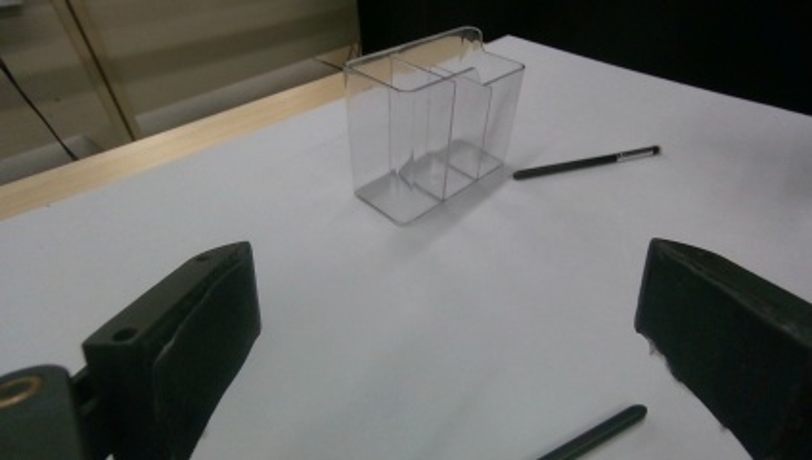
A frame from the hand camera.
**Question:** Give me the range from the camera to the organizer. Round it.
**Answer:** The organizer sits about 10 inches away.

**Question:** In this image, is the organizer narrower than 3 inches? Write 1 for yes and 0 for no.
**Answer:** 0

